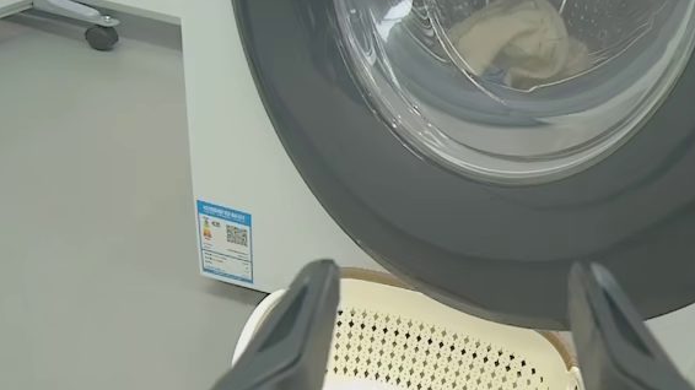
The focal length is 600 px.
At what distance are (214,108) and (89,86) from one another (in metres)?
0.782

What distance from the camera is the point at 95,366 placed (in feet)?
2.304

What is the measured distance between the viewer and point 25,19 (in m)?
1.602

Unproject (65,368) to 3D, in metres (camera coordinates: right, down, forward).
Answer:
(-0.307, 0.193, 0.698)

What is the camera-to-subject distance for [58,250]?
86.8cm

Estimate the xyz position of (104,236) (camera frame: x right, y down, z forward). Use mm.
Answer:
(-336, 60, 898)

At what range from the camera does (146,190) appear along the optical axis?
1008 millimetres

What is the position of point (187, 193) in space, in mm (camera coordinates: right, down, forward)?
(-251, -1, 1009)

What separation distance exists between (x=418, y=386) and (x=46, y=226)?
580 mm

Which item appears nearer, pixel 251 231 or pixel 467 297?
pixel 467 297

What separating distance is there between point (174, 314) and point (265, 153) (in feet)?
0.856

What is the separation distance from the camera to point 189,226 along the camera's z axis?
930 millimetres

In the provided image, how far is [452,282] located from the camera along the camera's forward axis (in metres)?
0.453

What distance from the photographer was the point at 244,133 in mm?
654

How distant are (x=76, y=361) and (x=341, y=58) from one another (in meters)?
0.457

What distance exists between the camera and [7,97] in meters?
1.243

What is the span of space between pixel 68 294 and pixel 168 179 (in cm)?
28.9

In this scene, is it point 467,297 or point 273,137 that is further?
point 273,137

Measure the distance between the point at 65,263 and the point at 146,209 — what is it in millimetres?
150

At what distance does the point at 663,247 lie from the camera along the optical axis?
12.44 inches
